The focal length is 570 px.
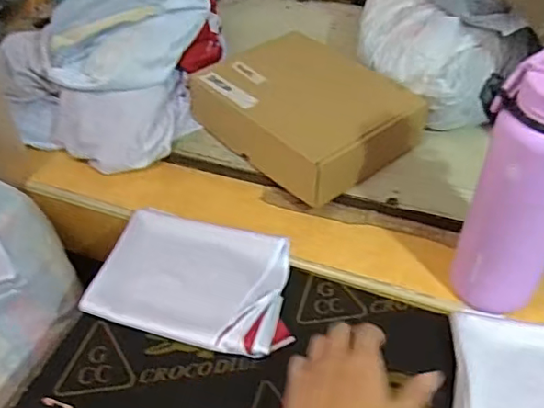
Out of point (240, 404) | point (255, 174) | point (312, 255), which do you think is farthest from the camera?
point (255, 174)

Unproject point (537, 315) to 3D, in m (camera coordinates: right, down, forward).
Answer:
(0.287, 0.121, 0.613)

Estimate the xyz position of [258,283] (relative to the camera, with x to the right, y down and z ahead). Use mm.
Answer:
(-16, 93, 660)

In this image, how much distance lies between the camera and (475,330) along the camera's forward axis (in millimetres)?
586

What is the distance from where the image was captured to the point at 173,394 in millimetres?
572

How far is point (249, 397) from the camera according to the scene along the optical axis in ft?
1.877

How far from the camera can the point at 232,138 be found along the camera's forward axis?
0.771 meters

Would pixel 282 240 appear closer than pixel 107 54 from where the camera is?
Yes

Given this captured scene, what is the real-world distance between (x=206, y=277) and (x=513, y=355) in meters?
0.337

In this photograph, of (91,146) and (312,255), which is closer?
(312,255)

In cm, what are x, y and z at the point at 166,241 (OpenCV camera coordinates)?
(-12.4, 4.4, 66.8)

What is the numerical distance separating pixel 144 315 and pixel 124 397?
90 mm

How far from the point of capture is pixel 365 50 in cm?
82.4

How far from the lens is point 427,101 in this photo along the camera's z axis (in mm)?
743

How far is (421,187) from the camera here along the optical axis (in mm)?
733

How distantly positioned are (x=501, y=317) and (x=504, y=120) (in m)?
0.228

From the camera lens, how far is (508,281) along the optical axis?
0.574m

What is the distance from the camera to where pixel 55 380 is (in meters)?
0.574

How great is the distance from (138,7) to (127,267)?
0.399 meters

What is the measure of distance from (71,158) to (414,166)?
477 mm

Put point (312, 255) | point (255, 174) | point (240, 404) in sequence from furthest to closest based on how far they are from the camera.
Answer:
point (255, 174), point (312, 255), point (240, 404)

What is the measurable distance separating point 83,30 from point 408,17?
45.8 centimetres
